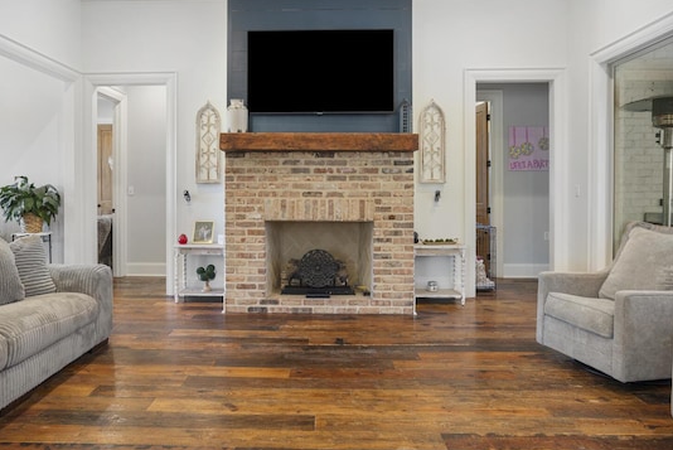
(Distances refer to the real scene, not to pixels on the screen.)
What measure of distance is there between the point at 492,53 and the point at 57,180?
4559mm

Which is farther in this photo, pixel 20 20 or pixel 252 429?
pixel 20 20

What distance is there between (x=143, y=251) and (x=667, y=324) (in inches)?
219

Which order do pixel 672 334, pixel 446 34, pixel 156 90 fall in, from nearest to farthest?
1. pixel 672 334
2. pixel 446 34
3. pixel 156 90

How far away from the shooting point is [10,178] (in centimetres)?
477

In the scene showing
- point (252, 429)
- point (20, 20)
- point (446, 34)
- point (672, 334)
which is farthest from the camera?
point (446, 34)

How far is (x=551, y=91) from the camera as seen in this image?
4.99 metres

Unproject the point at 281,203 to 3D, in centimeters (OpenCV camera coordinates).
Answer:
(-49, -19, 427)

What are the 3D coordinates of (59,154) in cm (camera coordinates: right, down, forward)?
(-279, -71, 474)

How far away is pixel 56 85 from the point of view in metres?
4.77

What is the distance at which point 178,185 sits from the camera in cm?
485

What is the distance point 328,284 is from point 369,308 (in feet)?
1.49

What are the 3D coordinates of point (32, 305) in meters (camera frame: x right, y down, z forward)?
(-1.64, 0.43, 2.52)

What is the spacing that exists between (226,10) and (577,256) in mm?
4172

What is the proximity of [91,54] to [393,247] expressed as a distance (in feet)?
11.8

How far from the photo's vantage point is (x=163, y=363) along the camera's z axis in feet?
9.54

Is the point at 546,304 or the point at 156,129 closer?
the point at 546,304

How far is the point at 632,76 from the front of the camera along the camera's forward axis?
13.3ft

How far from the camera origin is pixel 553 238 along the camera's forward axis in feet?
16.4

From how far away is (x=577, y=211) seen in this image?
469 cm

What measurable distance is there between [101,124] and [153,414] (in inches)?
209

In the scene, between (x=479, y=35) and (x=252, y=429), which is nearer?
(x=252, y=429)

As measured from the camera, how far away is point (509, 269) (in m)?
6.27
